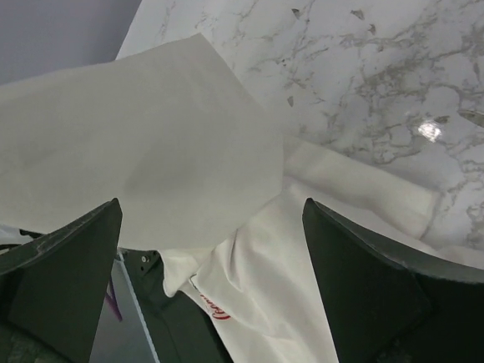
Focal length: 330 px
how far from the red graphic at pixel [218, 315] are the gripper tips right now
0.258 meters from the fingertips.

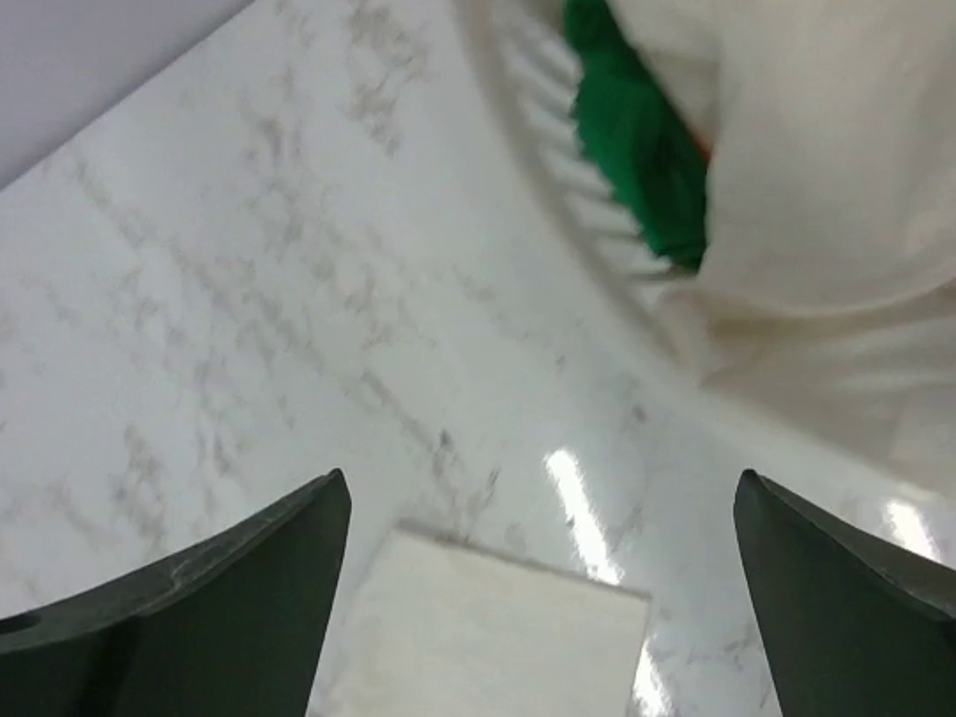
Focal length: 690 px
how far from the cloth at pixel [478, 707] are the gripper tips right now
0.367 meters from the fingertips.

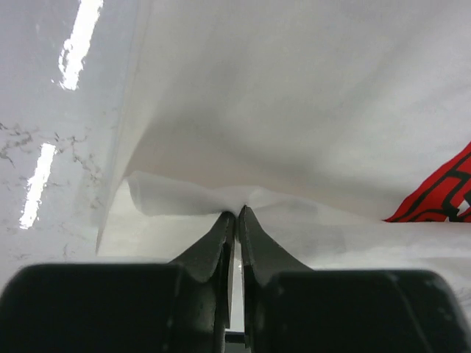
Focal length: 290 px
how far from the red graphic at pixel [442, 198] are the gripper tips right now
0.202 meters from the fingertips.

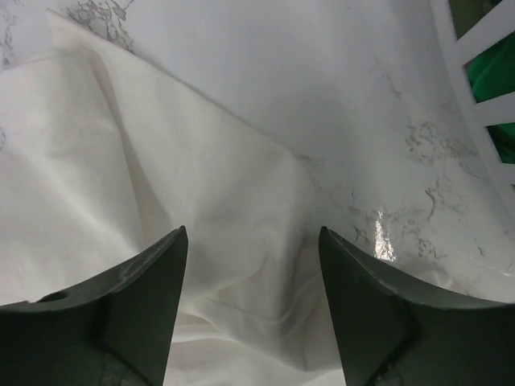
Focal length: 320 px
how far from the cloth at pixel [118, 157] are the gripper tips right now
0.085 meters from the fingertips.

